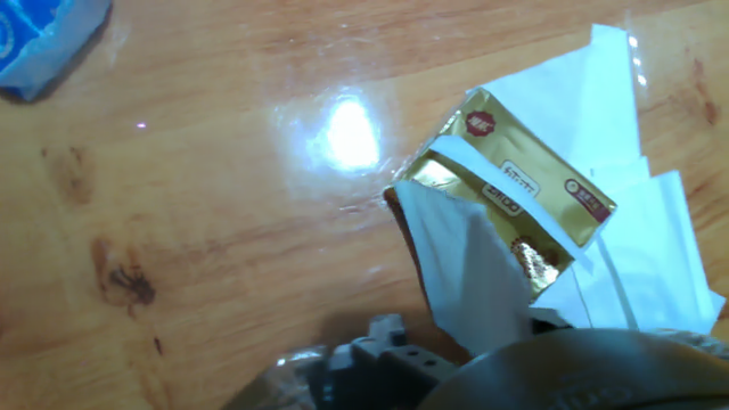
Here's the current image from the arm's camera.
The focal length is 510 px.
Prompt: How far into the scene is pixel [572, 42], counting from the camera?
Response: 38.7 centimeters

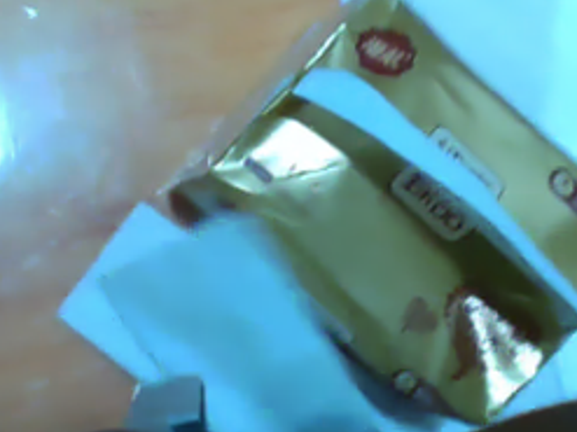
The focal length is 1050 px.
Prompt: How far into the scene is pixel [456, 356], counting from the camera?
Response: 32.9 centimeters

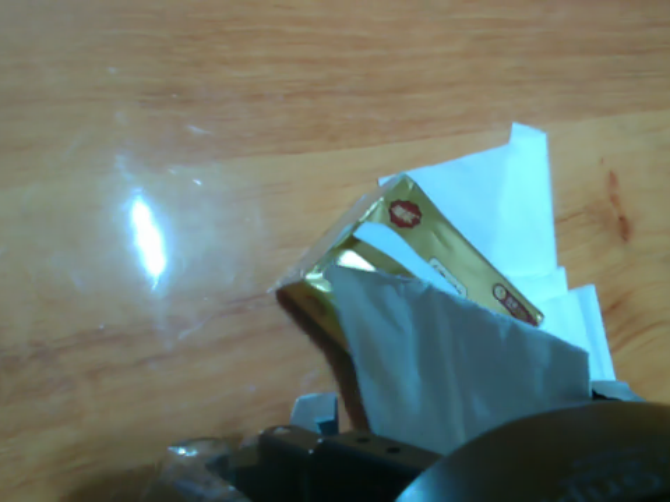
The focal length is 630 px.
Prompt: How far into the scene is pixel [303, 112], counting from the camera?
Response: 39.0 centimeters

